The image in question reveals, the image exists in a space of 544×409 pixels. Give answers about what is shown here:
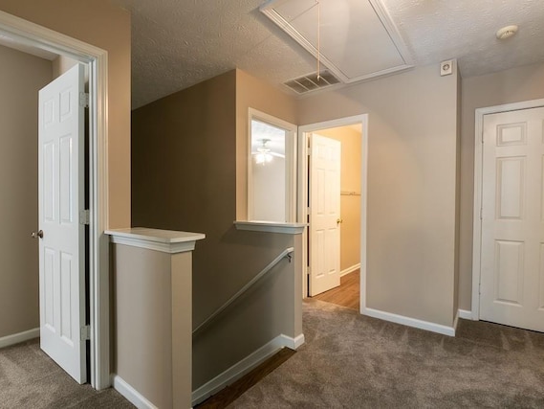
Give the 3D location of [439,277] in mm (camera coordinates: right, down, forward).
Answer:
(1512, 659, 2682)

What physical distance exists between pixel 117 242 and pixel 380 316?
254 cm

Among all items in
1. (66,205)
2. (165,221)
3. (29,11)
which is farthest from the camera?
(165,221)

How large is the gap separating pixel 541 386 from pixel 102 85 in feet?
10.9

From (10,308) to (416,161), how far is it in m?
3.68

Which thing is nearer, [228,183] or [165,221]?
[228,183]

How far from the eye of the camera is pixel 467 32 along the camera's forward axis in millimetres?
2144

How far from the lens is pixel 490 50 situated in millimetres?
2404

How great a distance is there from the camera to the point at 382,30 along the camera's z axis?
2.11 metres

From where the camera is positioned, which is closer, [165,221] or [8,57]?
[8,57]

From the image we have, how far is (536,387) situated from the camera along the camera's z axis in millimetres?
1901

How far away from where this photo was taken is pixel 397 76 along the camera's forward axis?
284 centimetres

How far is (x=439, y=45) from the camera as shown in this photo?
91.4 inches

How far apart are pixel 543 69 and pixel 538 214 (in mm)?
1274

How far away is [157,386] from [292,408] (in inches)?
30.1

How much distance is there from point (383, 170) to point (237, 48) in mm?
1780

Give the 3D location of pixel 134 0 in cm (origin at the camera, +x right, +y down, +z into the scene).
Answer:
(-85, -125, 177)

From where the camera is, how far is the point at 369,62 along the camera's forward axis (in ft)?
8.60

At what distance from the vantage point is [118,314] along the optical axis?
5.66ft

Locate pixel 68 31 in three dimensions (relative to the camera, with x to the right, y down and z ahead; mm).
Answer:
(-1142, -969, 1599)

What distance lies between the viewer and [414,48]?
7.78 feet

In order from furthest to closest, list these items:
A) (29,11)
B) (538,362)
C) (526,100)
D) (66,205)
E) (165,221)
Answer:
(165,221), (526,100), (538,362), (66,205), (29,11)

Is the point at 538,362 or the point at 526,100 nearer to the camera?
the point at 538,362
